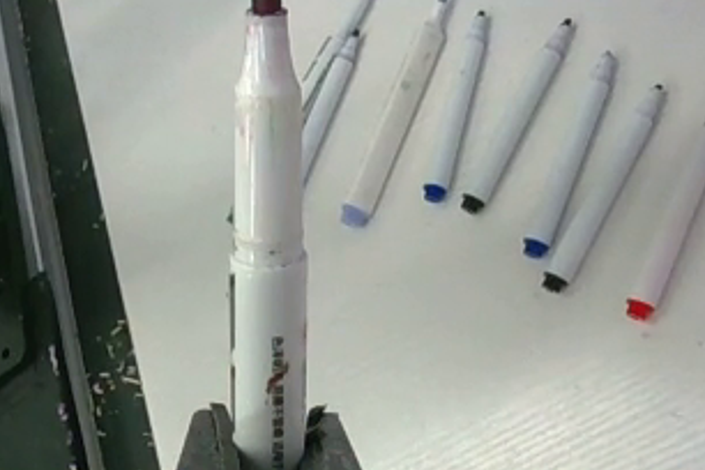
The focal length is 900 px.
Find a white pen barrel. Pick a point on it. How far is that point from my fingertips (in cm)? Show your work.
Where the fingertips would meet: pixel (279, 425), depth ≈ 14.9 cm
White pen barrel: pixel (399, 111), depth ≈ 38.2 cm
Forward = object depth - fingertip depth = 38.2 - 14.9 = 23.3 cm
Right of the fingertips ≈ 4.8 cm
Down from the fingertips ≈ -10.7 cm
Total distance = √(forward² + right² + down²) = √(23.3² + 4.8² + (-10.7)²) = 26.1 cm
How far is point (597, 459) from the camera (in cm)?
30.4
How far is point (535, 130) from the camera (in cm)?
35.2
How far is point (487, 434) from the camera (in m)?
0.328
